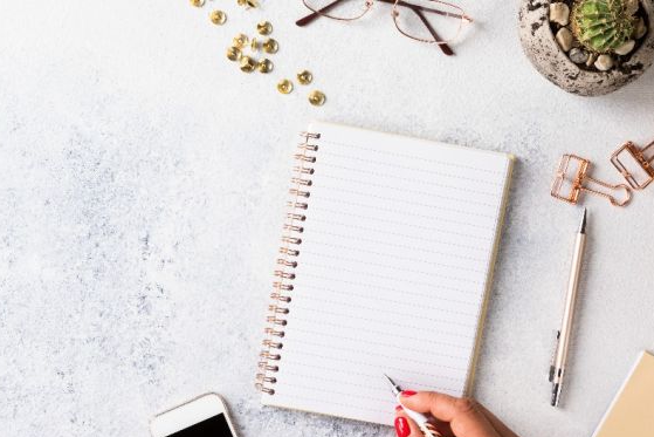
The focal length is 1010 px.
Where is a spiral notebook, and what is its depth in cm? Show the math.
Location: (380, 271)
Endpoints: (324, 411), (432, 142)
Apparent span = √((432 - 324)² + (411 - 142)²) = 290 px
Real span ≈ 21.6 cm
Depth = focal length · real span / apparent span = 1010 · 21.6 / 290 = 75.2 cm
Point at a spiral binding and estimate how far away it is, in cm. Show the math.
Location: (287, 261)
Endpoints: (263, 393), (310, 132)
Apparent span = √((310 - 263)² + (393 - 132)²) = 265 px
Real span ≈ 19.8 cm
Depth = focal length · real span / apparent span = 1010 · 19.8 / 265 = 75.5 cm
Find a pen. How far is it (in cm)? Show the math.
Location: (566, 315)
Endpoints: (555, 407), (585, 207)
Apparent span = √((585 - 555)² + (407 - 207)²) = 202 px
Real span ≈ 15.0 cm
Depth = focal length · real span / apparent span = 1010 · 15.0 / 202 = 75.0 cm
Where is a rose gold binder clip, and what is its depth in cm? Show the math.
Location: (579, 182)
Endpoints: (556, 173), (631, 198)
Apparent span = √((631 - 556)² + (198 - 173)²) = 79 px
Real span ≈ 5.9 cm
Depth = focal length · real span / apparent span = 1010 · 5.9 / 79 = 75.4 cm
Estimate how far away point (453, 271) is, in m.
0.750
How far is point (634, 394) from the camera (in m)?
0.751
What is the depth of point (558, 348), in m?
0.751
